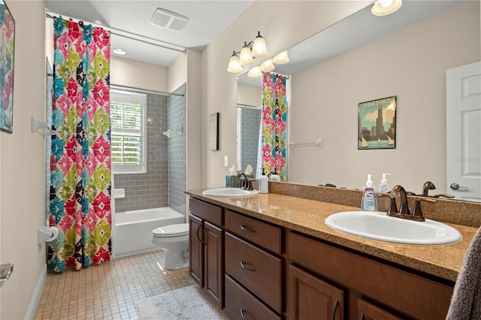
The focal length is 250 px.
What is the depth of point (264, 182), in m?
2.160
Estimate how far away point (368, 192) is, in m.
1.314
